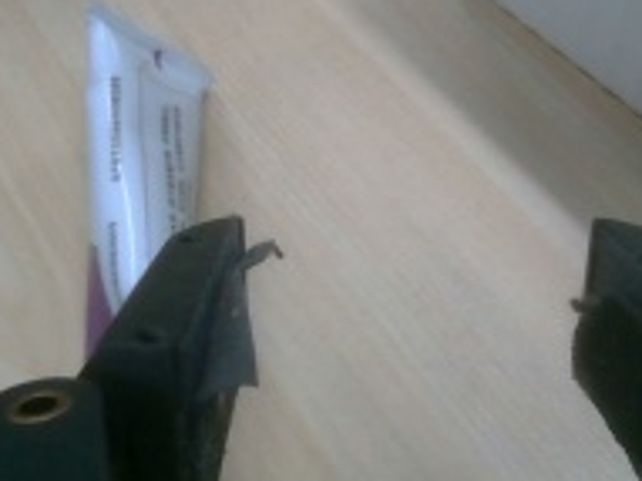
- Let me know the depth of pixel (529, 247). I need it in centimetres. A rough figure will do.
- 20 cm
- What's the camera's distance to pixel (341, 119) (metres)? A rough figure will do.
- 0.22 m
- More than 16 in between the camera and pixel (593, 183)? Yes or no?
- no
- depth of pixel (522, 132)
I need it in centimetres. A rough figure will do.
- 21 cm
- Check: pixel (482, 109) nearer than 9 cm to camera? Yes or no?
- no
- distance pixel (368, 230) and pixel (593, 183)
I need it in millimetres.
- 65 mm
